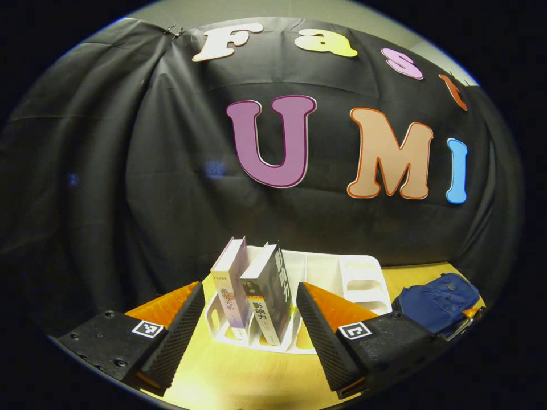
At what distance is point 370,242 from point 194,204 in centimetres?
63.7

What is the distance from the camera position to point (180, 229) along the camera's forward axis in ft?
1.94

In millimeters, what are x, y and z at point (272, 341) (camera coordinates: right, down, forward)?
(10, 359, 311)

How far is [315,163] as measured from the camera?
501 millimetres

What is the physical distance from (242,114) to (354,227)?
53.3 cm

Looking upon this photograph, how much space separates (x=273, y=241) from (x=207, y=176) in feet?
1.14

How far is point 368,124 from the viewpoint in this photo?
1.370 feet

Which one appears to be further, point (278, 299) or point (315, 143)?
point (315, 143)

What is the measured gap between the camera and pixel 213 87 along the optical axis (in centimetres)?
47.8

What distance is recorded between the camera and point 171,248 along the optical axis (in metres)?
0.58

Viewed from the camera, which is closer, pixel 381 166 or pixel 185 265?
pixel 381 166

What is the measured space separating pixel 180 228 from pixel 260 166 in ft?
1.24

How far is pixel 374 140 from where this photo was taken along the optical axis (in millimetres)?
431

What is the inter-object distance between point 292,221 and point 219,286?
1.208 feet

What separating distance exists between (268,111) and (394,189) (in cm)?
46.4

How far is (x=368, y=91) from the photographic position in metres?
0.39

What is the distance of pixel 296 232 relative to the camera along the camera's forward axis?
60.1 centimetres

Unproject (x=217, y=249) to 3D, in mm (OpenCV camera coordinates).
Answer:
(-220, 202, 678)

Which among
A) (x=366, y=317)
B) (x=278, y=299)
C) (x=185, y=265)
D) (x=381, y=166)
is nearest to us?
(x=366, y=317)

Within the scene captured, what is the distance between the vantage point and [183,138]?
52.7 centimetres

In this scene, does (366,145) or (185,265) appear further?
(185,265)

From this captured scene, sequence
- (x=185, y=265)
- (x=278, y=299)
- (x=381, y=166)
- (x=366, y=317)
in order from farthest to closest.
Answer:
(x=185, y=265), (x=381, y=166), (x=278, y=299), (x=366, y=317)

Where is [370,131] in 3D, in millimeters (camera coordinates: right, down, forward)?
(279, -232, 424)
